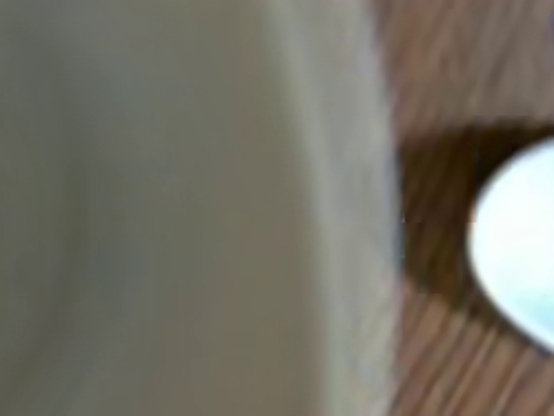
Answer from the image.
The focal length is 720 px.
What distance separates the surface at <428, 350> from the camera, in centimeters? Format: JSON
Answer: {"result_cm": 12}
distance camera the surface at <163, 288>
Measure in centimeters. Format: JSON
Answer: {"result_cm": 12}
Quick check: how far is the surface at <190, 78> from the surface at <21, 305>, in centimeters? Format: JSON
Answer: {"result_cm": 5}
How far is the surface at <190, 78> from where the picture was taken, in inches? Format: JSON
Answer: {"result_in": 4}
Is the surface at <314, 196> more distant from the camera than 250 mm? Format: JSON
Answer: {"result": false}
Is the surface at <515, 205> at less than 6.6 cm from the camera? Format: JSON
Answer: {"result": false}
